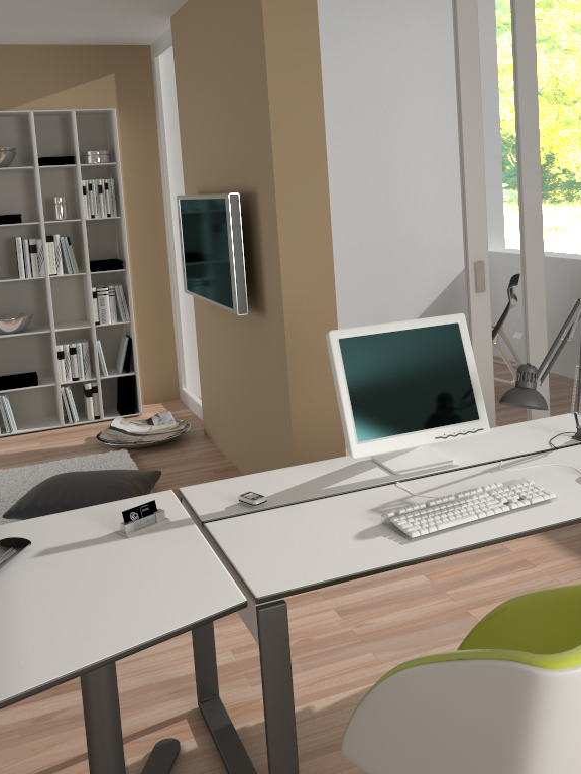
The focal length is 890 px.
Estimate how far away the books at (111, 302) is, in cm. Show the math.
Edges: (112, 286), (112, 323)
Physical span ≈ 26.2 cm
Span in the image = 323 − 286 = 37 px
Distance from the camera = focal length × physical span / span in the image = 890 × 26.2 / 37 = 630.2 cm
